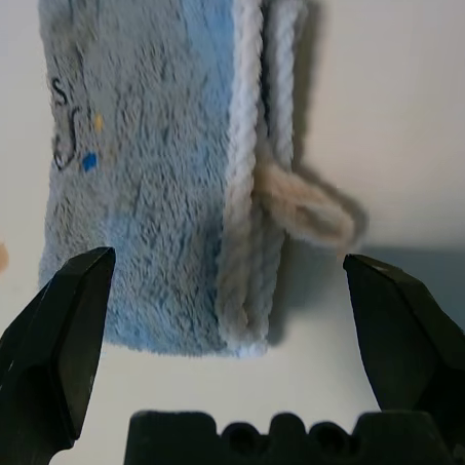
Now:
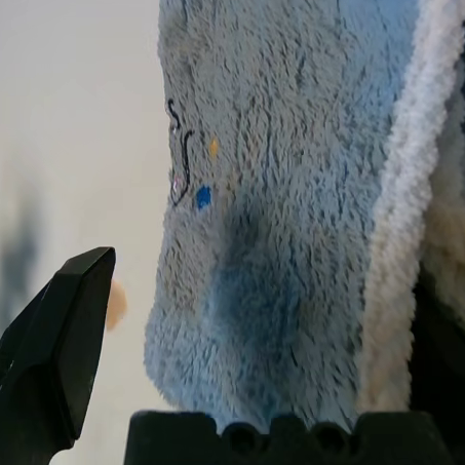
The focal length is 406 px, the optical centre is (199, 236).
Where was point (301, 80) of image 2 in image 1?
[164, 77]
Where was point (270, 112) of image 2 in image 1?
[143, 97]
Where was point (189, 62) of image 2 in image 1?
[78, 49]
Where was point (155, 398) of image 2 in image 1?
hidden
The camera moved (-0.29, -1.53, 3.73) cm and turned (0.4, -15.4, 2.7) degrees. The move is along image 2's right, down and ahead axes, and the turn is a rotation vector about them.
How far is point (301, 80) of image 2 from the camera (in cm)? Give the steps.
Match in image 1: (164, 77)
Lens distortion: small
Corrected for the turn = (164, 77) rotated by (-0.4, 15.4, -2.7) degrees = (266, 78)
Shift in x = 266 - 301 = -35 px
Pixels from centre = 266 - 199 = 67 px
Depth = (focal length × move right - pixels from centre × move ahead) / shift = (406 × (-0.29) - 67 × 3.73) / (-35) = (-117.74 - 249.91) / (-35) = -367.65 / (-35) = 10.5 cm
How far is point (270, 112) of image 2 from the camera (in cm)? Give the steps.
Match in image 1: (143, 97)
Lens distortion: small
Corrected for the turn = (143, 97) rotated by (-0.4, 15.4, -2.7) degrees = (246, 101)
Shift in x = 246 - 270 = -24 px
Pixels from centre = 246 - 199 = 47 px
Depth = (focal length × move right - pixels from centre × move ahead) / shift = (406 × (-0.29) - 47 × 3.73) / (-24) = (-117.74 - 175.31) / (-24) = -293.05 / (-24) = 12.2 cm
